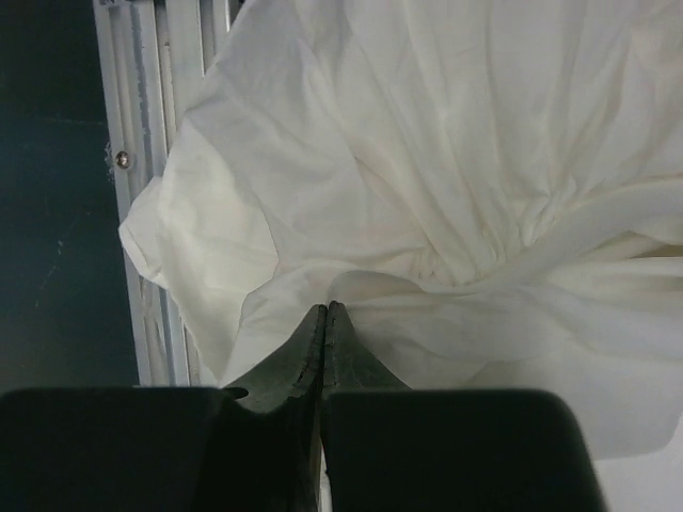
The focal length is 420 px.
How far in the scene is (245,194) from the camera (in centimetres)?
20.3

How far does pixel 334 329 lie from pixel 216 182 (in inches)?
4.92

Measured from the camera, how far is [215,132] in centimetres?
20.0

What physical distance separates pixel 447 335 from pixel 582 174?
7.8cm

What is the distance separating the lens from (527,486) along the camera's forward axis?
2.9 centimetres

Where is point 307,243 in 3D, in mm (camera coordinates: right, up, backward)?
(-15, 7, -182)

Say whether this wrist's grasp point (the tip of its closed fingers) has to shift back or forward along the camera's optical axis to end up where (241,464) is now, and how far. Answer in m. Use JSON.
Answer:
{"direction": "back", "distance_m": 0.109}

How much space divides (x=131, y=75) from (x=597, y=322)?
264mm

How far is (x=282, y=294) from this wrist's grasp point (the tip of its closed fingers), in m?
0.03

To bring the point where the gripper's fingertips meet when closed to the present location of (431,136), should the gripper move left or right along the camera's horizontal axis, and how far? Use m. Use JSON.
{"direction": "right", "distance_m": 0.041}

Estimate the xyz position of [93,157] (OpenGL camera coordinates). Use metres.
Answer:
(-0.155, 0.063, -0.259)

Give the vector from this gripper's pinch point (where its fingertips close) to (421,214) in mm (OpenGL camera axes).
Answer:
(37, 37, -23)

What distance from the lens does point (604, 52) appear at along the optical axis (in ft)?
0.49

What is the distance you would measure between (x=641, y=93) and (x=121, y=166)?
0.26 metres

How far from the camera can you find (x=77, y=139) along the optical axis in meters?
0.26

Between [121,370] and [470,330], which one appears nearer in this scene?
[470,330]

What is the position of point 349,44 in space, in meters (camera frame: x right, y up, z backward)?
(0.002, 0.088, -0.172)

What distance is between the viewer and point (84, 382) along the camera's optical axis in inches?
12.01

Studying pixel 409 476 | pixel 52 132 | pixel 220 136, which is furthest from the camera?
pixel 52 132

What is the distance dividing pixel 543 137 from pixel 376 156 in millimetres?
64

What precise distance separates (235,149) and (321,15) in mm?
69

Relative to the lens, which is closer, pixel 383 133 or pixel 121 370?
pixel 383 133

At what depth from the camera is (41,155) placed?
0.899 ft

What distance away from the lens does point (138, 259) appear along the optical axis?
0.24 meters

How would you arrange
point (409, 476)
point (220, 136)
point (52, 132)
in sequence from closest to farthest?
point (409, 476), point (220, 136), point (52, 132)

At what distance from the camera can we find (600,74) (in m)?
0.15

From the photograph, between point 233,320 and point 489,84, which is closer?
point 489,84
